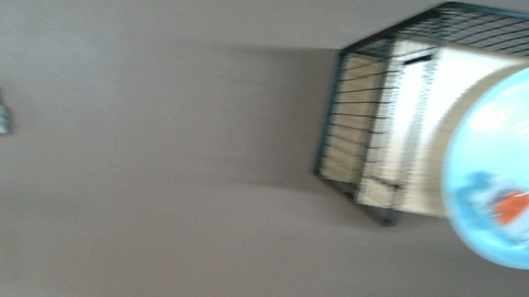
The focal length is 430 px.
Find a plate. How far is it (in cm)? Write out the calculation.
Location: (496, 147)
Edge pixels: (504, 79), (504, 265)
Apparent size = 265 - 79 = 186 px
True size ≈ 16.9 cm
Distance from the camera = focal length × true size / apparent size = 430 × 16.9 / 186 = 39.1 cm
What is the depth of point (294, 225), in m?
0.564
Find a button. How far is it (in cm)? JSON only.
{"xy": [513, 207], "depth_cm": 38.4}
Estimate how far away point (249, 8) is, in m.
0.507
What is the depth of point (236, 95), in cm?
52.9
